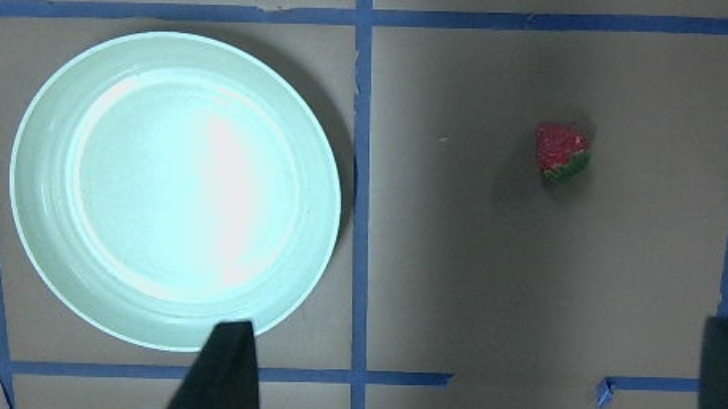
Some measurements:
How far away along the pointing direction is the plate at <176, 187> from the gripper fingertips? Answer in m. 0.298 meters
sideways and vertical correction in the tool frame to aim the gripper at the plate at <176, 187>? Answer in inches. Left 6.8 inches / down 1.6 inches
